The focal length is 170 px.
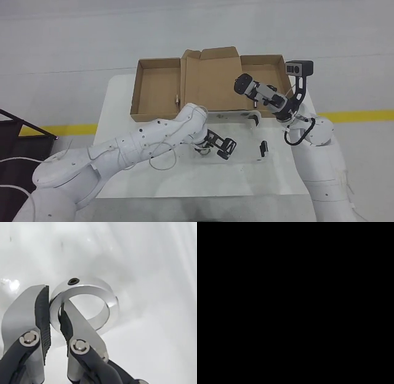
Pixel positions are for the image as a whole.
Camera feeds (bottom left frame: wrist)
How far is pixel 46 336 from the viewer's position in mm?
114

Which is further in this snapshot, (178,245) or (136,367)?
(136,367)

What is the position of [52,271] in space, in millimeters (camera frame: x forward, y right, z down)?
(141, -38, -27)

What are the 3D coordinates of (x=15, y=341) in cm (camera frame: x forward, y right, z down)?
(8.3, -4.2, 2.0)

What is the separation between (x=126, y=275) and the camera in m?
0.15

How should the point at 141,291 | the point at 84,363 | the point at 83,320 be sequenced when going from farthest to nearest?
the point at 141,291, the point at 83,320, the point at 84,363

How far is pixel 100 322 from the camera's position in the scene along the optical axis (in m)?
0.14

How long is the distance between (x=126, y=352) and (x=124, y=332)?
27 mm

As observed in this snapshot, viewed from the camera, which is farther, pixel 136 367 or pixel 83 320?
pixel 136 367

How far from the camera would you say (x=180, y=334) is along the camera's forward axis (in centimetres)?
18.5

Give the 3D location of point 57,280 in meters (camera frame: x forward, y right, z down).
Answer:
(0.145, -0.034, -0.020)

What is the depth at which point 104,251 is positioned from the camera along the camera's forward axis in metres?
0.14

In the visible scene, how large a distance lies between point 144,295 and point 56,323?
0.258ft

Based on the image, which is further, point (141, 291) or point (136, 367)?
point (136, 367)

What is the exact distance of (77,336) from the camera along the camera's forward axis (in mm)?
100

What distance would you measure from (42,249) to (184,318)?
13.8 centimetres

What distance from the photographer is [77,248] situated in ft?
0.44

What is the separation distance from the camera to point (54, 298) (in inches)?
4.84

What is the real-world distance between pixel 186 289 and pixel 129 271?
0.164ft

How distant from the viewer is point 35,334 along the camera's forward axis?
0.09m

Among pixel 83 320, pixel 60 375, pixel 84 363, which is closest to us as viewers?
pixel 84 363

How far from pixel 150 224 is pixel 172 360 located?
0.469 ft

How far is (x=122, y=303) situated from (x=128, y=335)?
3.8 cm
